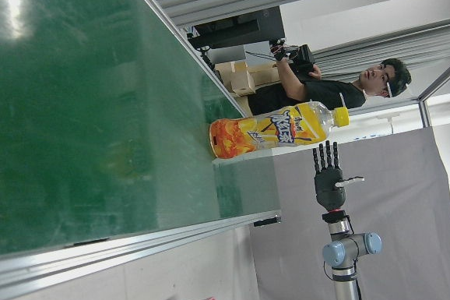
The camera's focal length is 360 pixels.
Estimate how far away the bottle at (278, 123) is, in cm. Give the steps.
Real span ≈ 5.5 cm
Endpoints: (276, 111), (282, 145)
Span in the image = √((282 − 276)² + (145 − 111)²) = 35 px
Depth = focal length × real span ÷ span in the image = 360 × 5.5 ÷ 35 = 56.6 cm
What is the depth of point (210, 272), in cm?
104.3
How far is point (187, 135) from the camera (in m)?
0.444
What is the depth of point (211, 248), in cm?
108.9
